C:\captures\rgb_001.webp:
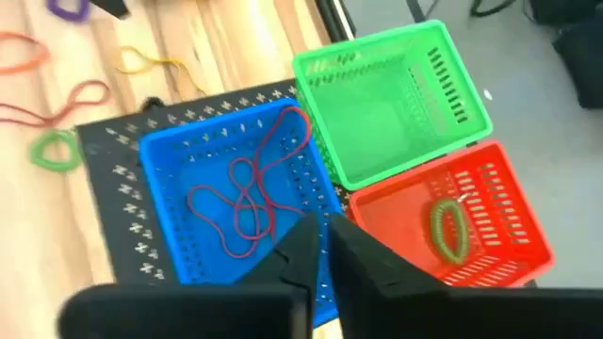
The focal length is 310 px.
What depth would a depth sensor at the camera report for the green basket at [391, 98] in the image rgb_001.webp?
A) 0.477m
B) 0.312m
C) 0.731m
B
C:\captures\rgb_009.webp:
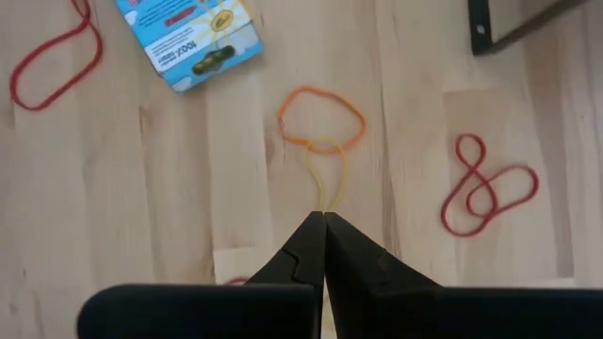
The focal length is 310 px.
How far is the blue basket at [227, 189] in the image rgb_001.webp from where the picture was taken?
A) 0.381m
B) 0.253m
B
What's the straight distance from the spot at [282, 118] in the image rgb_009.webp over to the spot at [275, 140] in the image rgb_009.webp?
0.018m.
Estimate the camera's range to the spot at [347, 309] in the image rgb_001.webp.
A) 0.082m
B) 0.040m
A
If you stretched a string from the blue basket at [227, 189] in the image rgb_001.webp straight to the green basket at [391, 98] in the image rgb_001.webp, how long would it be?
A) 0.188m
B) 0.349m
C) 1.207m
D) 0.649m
A
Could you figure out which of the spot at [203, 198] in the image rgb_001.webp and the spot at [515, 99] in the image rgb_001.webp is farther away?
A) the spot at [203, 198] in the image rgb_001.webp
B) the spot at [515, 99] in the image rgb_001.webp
B
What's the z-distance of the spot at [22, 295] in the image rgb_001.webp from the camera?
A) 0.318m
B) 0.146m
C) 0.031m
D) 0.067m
A
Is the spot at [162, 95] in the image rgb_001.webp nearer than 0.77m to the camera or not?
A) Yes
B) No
A
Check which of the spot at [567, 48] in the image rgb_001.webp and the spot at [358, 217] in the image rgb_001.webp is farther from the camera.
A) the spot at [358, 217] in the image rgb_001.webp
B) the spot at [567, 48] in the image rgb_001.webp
B
